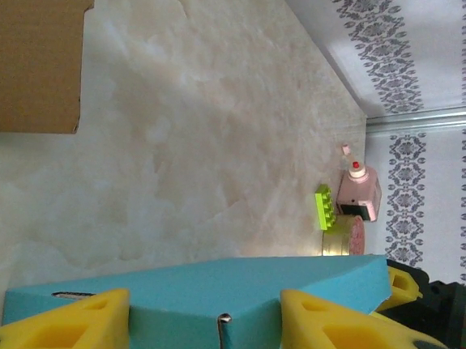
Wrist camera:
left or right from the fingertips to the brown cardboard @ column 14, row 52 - Left
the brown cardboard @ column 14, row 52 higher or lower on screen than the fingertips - Higher
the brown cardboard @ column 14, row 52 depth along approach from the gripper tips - 3.2 inches
